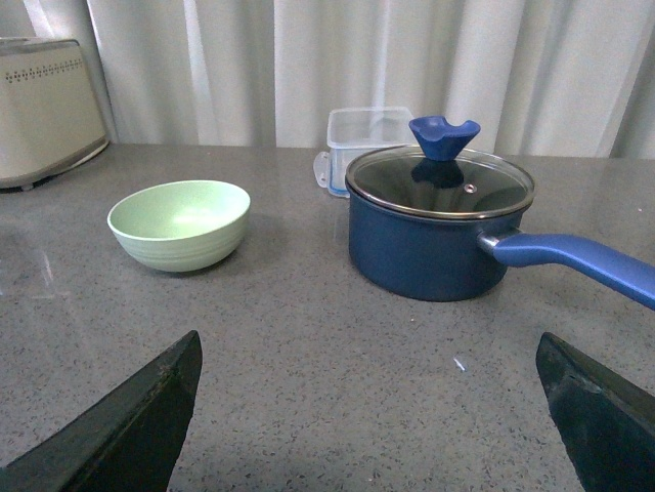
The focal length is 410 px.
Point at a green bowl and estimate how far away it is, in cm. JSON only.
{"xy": [180, 226], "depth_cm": 46.0}
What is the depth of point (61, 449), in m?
0.063
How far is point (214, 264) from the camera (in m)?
0.415
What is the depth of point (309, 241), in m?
0.455
